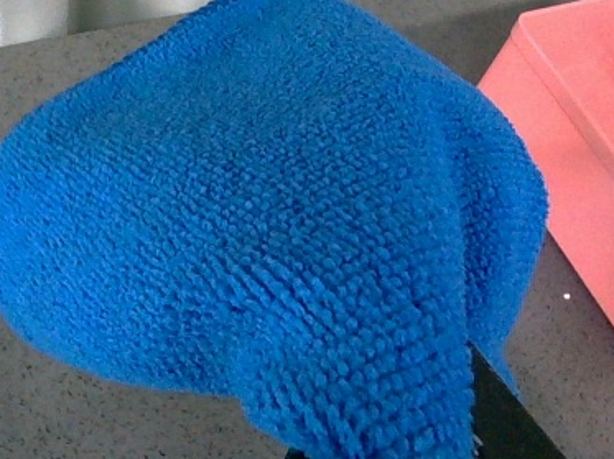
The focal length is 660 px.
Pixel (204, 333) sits 3.4 inches from the camera.
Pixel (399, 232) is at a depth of 3.1 inches.
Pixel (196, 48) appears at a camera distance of 5.2 inches.
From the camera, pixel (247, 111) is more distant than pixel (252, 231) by 0.9 inches.
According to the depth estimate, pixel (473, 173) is 4.4 inches from the camera.
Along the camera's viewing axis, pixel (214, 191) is 3.7 inches out.
